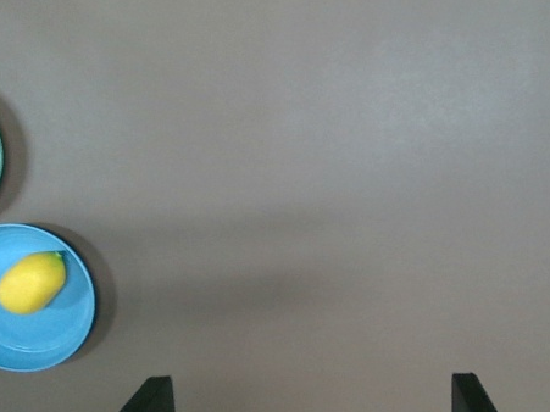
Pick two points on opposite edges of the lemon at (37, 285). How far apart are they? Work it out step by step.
Actual size ≈ 6.3 cm
Opposite edges: (15, 263), (52, 300)
Apparent size = √((52 − 15)² + (300 − 263)²) = 52 px
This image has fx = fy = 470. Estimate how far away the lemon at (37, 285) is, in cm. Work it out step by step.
Depth = focal length × actual size ÷ apparent size = 470 × 6.3 ÷ 52 = 56.9 cm
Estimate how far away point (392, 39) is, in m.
0.59
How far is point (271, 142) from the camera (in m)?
0.60
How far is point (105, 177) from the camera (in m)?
0.61
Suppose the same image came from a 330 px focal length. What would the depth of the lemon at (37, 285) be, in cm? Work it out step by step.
Depth = focal length × actual size ÷ apparent size = 330 × 6.3 ÷ 52 = 40.0 cm
